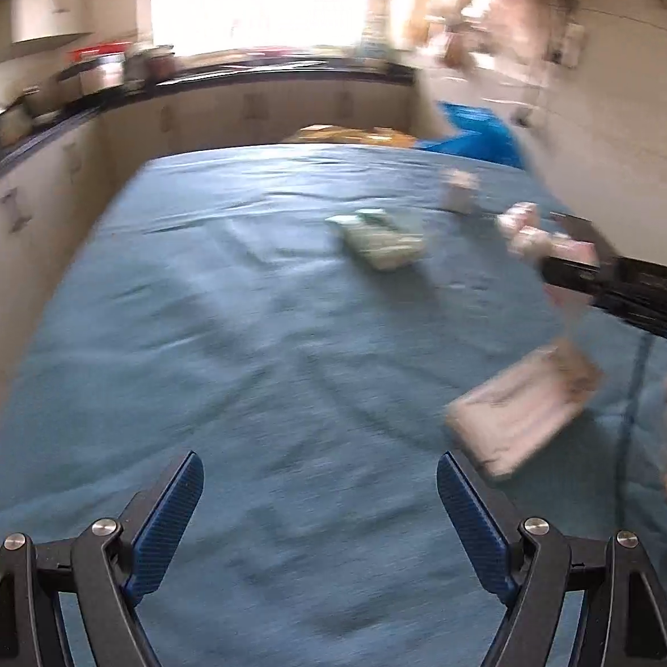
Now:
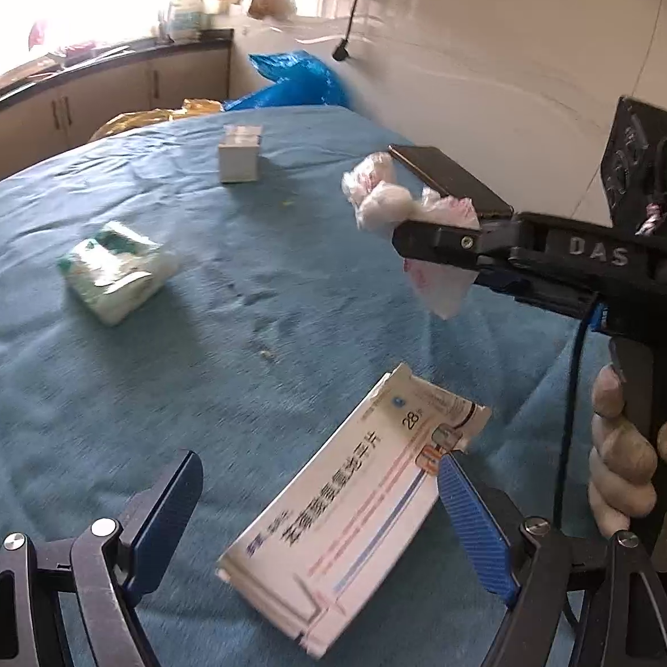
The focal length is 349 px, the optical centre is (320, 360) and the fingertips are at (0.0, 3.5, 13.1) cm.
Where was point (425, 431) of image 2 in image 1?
[571, 379]
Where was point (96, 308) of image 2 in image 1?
[370, 257]
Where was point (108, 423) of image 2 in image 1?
[379, 323]
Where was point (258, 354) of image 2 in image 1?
[478, 316]
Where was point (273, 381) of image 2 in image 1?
[486, 332]
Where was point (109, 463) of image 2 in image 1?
[380, 345]
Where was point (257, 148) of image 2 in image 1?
[475, 192]
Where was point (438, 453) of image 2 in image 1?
[572, 395]
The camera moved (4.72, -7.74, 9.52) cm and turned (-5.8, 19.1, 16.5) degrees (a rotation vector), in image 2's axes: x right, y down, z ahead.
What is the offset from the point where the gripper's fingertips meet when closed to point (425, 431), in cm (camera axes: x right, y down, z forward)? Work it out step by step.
Match in image 1: (571, 379)
Lens distortion: too large to triangulate
Depth: about 14.2 cm
Right of the camera: about 4.5 cm
Down from the camera: about 3.0 cm
Offset = (right, down, depth) - fingertips = (4.5, 3.0, 14.2) - (0.0, 3.5, 13.1) = (4.5, -0.5, 1.1) cm
Would the fingertips close on that exact spot? maybe
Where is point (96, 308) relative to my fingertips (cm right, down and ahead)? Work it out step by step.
Match in image 1: (370, 257)
Lens distortion: too large to triangulate
Depth: about 16.0 cm
Right of the camera: about -12.2 cm
Down from the camera: about -2.8 cm
Offset = (right, down, depth) - fingertips = (-12.2, -2.8, 16.0) - (0.0, 3.5, 13.1) = (-12.2, -6.3, 2.9) cm
Would the fingertips close on that exact spot? no
